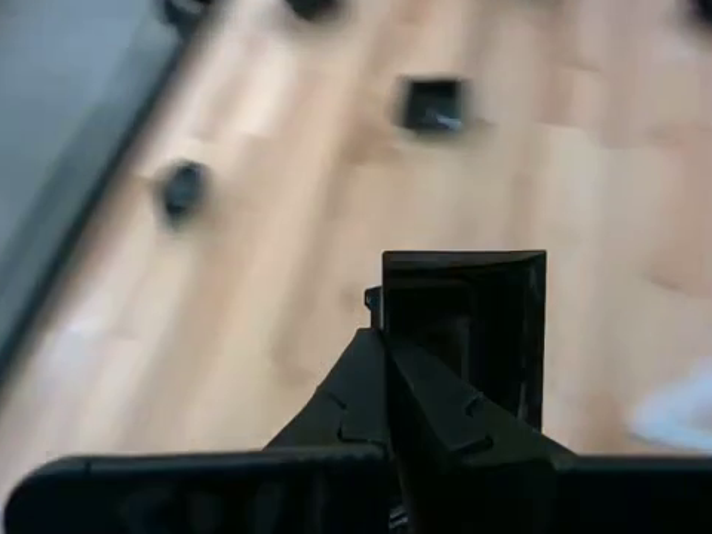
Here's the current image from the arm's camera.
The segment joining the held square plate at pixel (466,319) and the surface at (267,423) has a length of 26.8 centimeters.
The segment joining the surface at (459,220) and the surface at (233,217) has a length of 20.6 centimeters.
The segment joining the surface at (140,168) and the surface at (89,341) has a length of 18.9 centimeters.
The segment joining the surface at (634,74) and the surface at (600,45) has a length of 4.8 centimeters.
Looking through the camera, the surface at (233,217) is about 44.9 centimeters away.
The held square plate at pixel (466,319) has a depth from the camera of 12.9 centimeters.
